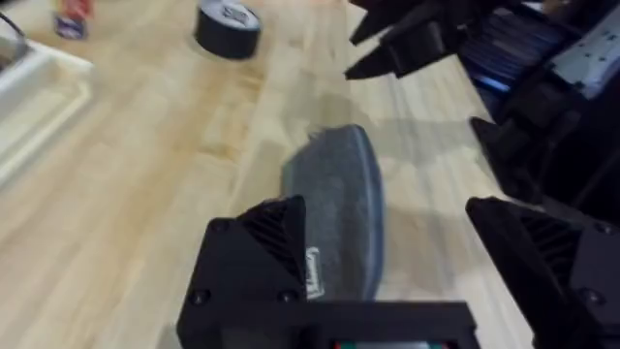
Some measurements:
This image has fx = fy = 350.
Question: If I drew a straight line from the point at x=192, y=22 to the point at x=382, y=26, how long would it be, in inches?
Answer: ~12.3 in

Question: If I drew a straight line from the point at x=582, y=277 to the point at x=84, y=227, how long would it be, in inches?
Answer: ~12.1 in

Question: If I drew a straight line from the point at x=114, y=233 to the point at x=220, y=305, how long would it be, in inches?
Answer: ~8.5 in

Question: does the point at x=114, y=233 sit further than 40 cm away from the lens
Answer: Nope

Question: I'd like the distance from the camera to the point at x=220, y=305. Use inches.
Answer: ~4.1 in

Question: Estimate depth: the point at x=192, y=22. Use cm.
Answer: ~55.3 cm

